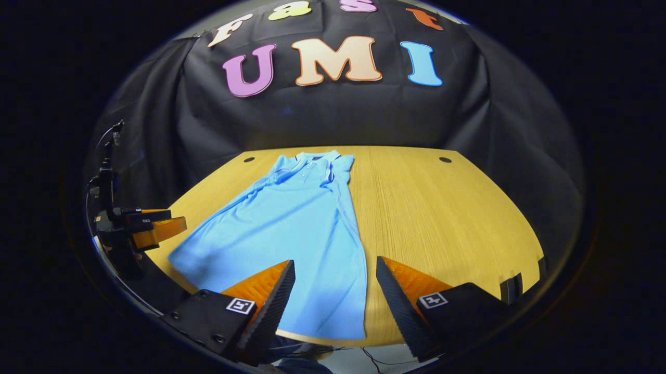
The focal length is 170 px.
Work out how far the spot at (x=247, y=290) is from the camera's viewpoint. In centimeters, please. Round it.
8 cm.

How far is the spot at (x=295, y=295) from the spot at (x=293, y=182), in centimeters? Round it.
About 34 cm apart.

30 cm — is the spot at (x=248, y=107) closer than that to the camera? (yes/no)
no

